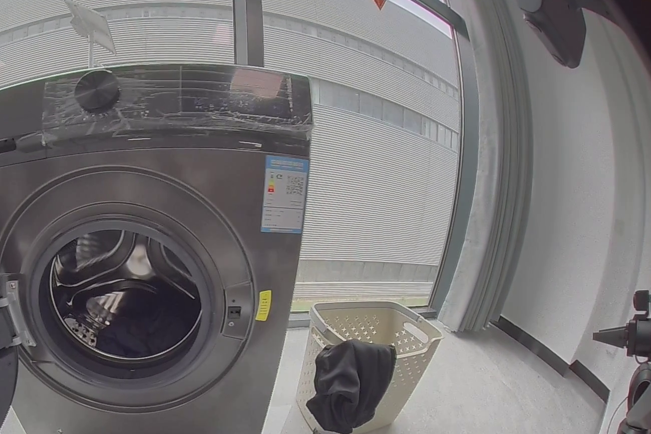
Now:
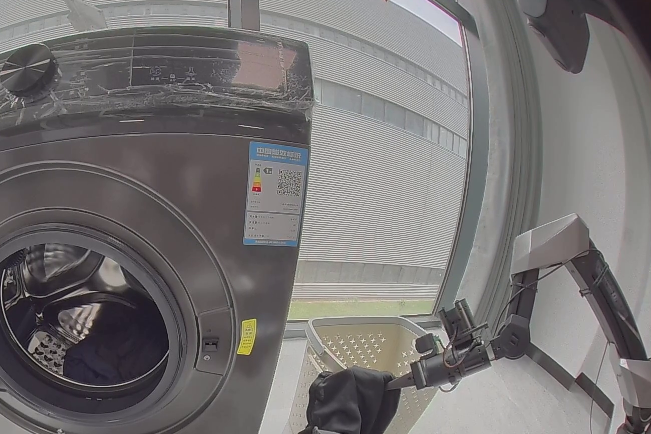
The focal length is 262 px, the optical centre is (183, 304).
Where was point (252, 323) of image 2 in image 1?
[268, 294]
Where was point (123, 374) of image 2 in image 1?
[153, 349]
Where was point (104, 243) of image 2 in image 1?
[155, 229]
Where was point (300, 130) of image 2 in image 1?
[302, 147]
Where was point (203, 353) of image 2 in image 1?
[228, 320]
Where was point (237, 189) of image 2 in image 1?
[256, 190]
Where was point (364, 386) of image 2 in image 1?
[362, 356]
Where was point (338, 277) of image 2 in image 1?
[337, 270]
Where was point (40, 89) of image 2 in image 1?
[108, 108]
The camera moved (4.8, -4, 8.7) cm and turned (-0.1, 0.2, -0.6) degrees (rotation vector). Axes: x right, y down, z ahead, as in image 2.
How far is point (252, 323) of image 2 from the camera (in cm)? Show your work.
In image 1: (268, 294)
Lens distortion: small
With the camera's turn undone = (268, 294) rotated by (0.1, -0.2, 0.6) degrees = (267, 294)
Shift in y = 294 - 323 = -29 px
Pixels from centre = 294 - 304 = -10 px
Depth = (focal length × move down - pixels from centre × move ahead) / shift = (262 × (-4) - (-10) × 8.7) / (-29) = (-1048 - (-87)) / (-29) = -961 / (-29) = 33.1 cm
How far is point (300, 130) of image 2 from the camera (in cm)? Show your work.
In image 1: (302, 147)
Lens distortion: too large to triangulate
Depth by eye ≈ 23.1 cm
